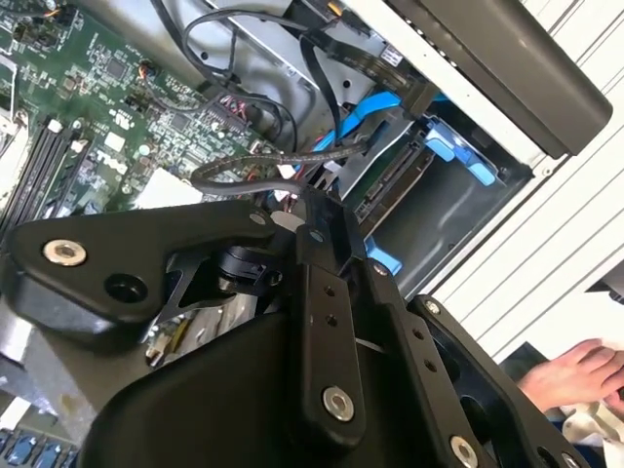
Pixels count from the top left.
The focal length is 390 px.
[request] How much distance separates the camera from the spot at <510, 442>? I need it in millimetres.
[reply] 85mm
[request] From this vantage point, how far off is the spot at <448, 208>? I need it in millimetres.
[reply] 257mm
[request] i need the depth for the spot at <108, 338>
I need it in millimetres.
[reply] 66mm
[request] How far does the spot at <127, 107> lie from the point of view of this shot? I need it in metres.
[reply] 0.310m
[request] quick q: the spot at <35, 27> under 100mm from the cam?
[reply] no
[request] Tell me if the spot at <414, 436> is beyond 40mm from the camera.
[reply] yes
